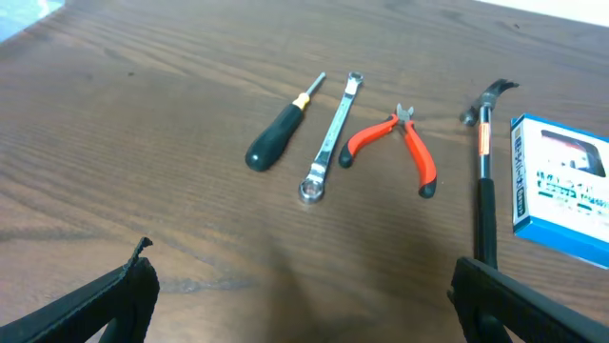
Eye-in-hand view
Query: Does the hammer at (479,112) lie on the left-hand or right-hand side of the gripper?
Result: The answer is right.
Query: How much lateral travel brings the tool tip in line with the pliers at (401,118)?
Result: 9.5 cm right, more or less.
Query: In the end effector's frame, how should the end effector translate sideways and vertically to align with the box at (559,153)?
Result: It's 22.5 cm right and 2.7 cm down in the gripper's frame.
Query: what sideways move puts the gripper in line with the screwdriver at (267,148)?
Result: Should be 2.8 cm left.
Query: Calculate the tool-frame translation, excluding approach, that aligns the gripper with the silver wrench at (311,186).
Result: Go 0.7 cm right and 4.2 cm down.
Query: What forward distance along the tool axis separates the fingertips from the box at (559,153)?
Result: 18.0 cm from the fingertips.
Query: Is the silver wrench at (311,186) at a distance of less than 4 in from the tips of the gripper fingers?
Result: no
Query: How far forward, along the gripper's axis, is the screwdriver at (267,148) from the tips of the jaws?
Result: Approx. 16.3 cm.
